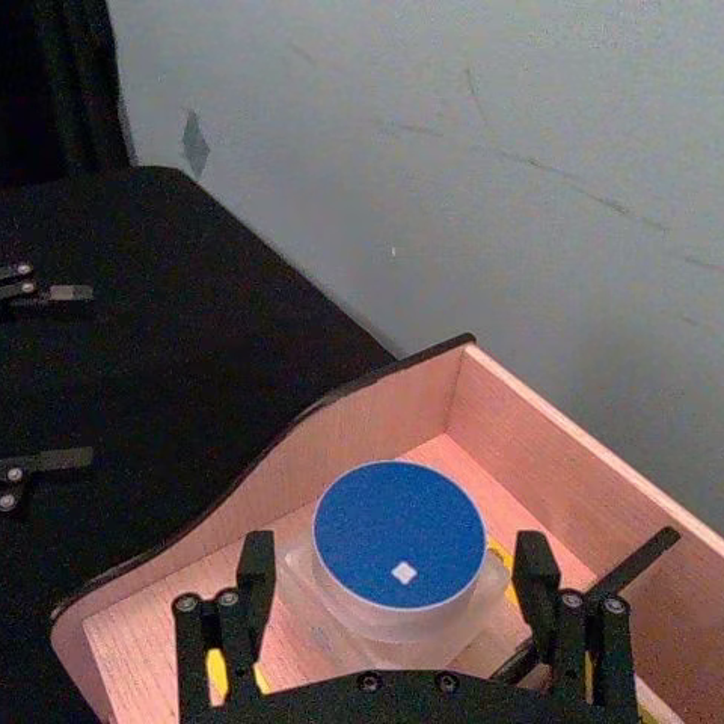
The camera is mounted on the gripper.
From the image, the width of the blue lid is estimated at 49 millimeters.
